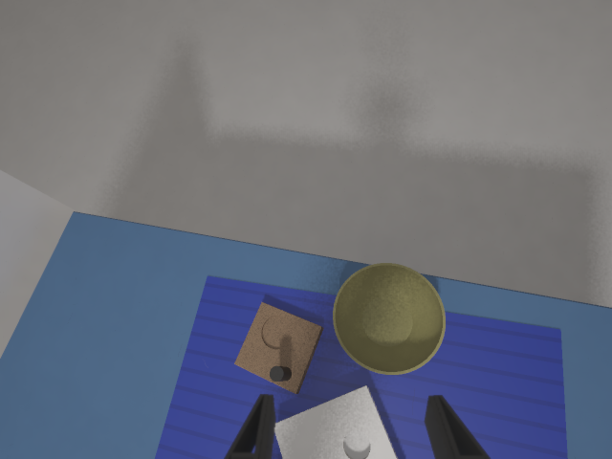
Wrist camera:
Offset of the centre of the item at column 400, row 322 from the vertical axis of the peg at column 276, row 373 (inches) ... 5.1 in
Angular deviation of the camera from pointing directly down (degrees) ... 25°
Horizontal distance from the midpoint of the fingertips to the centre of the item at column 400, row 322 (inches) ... 2.9 in
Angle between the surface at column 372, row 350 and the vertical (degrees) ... 46°
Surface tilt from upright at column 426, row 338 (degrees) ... 40°
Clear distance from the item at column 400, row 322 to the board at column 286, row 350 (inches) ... 1.0 in
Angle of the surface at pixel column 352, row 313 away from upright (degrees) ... 45°
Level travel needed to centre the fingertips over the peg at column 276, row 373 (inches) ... 3.7 in
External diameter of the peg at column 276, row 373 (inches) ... 0.6 in
